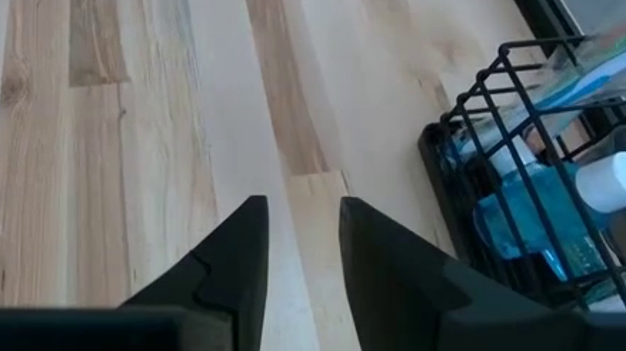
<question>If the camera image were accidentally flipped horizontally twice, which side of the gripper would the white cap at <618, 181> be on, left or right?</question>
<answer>right</answer>
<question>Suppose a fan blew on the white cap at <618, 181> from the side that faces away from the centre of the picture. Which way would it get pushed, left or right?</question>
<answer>left</answer>
